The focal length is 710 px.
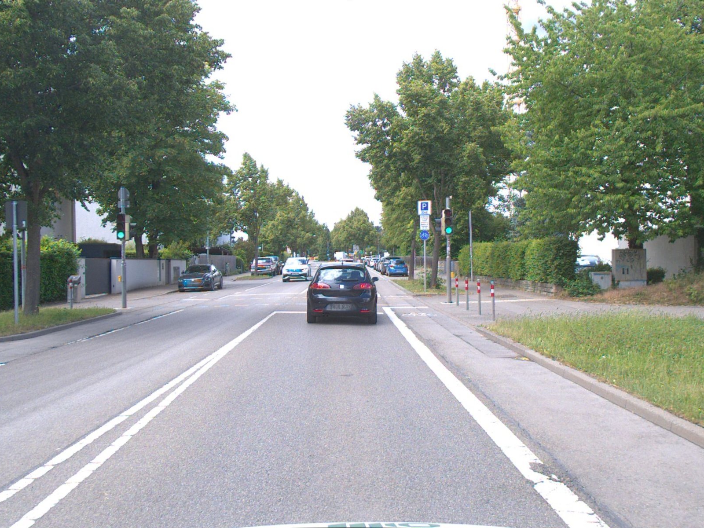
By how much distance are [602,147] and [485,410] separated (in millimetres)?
17193

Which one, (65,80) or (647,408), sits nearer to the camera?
(647,408)

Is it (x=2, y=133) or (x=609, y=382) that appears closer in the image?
(x=609, y=382)

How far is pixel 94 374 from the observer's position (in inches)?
389

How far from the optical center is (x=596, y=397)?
318 inches

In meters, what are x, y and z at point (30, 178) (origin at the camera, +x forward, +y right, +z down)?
(18.26, -8.31, -2.09)

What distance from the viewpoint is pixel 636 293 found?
22.9 meters

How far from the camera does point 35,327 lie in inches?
646

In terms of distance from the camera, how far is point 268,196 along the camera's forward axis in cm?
6365

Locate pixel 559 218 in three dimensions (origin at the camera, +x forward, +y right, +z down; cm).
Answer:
(2643, 772, -163)

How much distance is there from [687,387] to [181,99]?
15.3 m

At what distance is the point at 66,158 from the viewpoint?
1705cm

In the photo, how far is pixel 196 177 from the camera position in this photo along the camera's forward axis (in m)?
41.4

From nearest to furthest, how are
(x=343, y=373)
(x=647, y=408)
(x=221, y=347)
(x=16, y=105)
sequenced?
(x=647, y=408)
(x=343, y=373)
(x=221, y=347)
(x=16, y=105)

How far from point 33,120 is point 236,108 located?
29.5 metres

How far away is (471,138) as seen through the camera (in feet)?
109

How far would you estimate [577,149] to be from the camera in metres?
24.1

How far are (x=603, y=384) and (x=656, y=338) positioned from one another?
259 cm

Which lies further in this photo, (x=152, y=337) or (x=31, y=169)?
(x=31, y=169)

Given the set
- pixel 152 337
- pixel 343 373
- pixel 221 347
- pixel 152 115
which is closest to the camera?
pixel 343 373

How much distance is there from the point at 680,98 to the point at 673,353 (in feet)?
50.1

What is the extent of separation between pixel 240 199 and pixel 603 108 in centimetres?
4281

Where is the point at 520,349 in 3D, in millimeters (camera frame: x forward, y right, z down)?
(11983, 2840, 1369)
